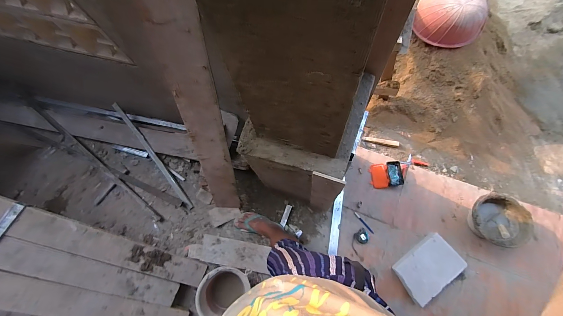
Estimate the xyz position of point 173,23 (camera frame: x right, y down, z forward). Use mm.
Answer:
(-260, -323, 597)

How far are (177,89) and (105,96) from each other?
100.0 centimetres

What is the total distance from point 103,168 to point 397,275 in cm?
176.9

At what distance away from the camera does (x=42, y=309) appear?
1.001 metres

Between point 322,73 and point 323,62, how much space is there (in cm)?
2.4

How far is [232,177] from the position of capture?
44.86 inches

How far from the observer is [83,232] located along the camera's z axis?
1.025 m

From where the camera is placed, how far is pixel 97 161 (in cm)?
149.2

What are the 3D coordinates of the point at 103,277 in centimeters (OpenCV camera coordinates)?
(-76.8, 51.8, 107.0)

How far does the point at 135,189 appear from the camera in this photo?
147.1 centimetres

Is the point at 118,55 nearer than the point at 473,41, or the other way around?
the point at 118,55

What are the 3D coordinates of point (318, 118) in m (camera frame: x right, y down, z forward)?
(0.080, -0.085, 0.531)

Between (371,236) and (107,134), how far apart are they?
1.701 m

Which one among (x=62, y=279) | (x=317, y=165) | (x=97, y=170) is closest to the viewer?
(x=317, y=165)

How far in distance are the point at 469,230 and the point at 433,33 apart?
108.4 centimetres

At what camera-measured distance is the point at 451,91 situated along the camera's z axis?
1460 mm

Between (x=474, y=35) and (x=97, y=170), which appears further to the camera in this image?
(x=97, y=170)

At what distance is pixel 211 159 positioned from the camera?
102.5 cm

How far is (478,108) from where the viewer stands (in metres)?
1.471

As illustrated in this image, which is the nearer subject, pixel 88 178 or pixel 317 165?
pixel 317 165

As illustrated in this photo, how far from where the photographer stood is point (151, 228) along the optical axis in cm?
141.3

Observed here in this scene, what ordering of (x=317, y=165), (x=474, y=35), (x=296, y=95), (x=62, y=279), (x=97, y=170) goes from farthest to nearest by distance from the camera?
1. (x=97, y=170)
2. (x=474, y=35)
3. (x=62, y=279)
4. (x=317, y=165)
5. (x=296, y=95)

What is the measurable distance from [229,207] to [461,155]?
55.44 inches
